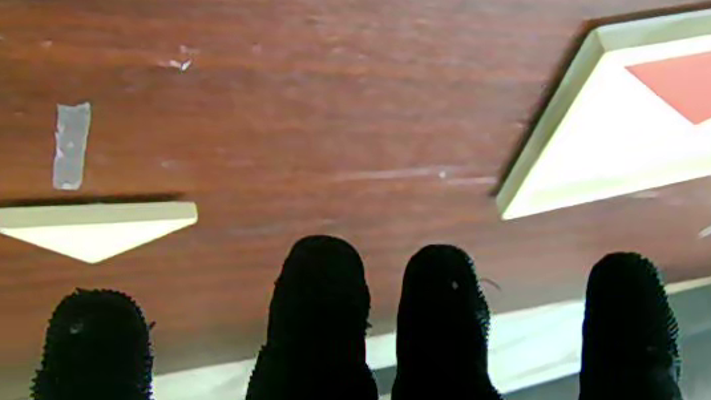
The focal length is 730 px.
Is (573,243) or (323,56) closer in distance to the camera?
(323,56)

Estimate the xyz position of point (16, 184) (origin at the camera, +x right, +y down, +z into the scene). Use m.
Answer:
(-0.113, -0.006, 0.261)

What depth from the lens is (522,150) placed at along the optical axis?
34.1cm

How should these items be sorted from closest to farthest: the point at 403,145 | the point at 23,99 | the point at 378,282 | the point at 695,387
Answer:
the point at 23,99 → the point at 403,145 → the point at 378,282 → the point at 695,387

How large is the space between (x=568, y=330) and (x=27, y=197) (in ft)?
2.085

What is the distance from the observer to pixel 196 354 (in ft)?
1.809

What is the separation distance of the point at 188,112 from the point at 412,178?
0.427ft

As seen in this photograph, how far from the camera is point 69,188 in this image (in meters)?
0.273

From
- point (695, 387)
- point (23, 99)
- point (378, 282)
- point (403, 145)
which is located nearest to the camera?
point (23, 99)

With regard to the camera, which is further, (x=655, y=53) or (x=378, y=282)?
(x=378, y=282)

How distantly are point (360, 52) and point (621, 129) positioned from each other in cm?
14.6

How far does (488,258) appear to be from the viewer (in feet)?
1.678

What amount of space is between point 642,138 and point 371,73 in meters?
0.158

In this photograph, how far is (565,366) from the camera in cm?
76.8

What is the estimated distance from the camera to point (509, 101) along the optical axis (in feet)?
0.953

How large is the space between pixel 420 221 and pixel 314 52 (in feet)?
0.621

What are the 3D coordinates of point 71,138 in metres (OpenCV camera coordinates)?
(-0.089, -0.020, 0.243)

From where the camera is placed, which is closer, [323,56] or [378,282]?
[323,56]

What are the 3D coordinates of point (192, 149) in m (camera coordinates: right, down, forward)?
(-0.057, -0.018, 0.267)

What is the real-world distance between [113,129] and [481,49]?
0.406 feet

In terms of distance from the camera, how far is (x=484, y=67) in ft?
0.853

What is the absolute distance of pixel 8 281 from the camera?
1.115 ft

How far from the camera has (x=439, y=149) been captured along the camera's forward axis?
12.51 inches
